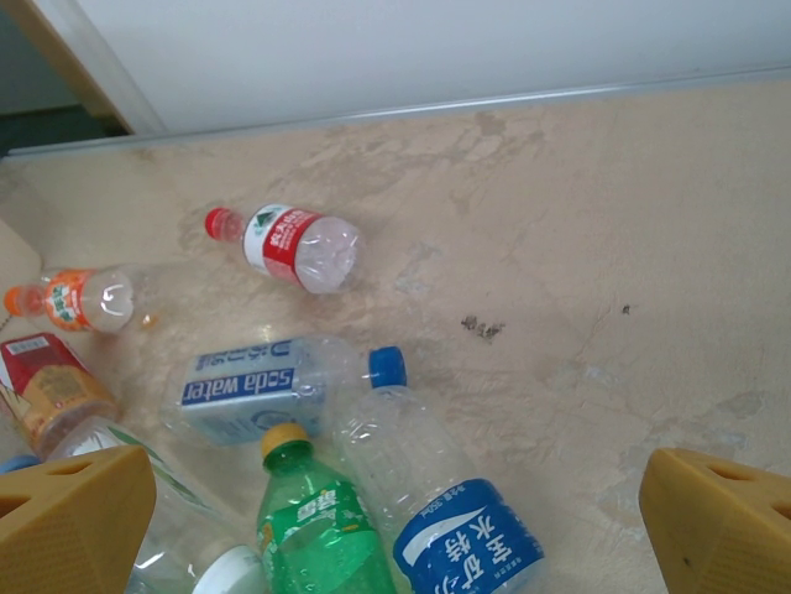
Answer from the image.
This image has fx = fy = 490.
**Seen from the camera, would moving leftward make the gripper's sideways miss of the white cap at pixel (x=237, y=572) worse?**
no

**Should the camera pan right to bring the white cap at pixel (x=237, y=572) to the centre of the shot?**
no

